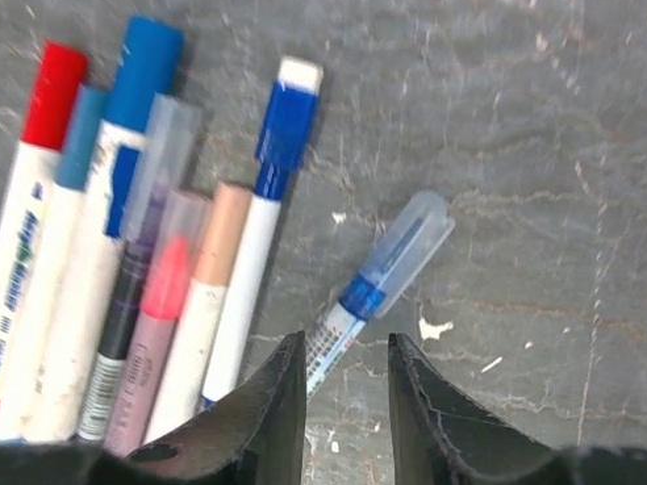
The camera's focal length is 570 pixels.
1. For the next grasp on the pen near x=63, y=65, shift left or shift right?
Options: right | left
left
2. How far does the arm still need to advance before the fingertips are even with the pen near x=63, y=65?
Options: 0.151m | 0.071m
0.071m
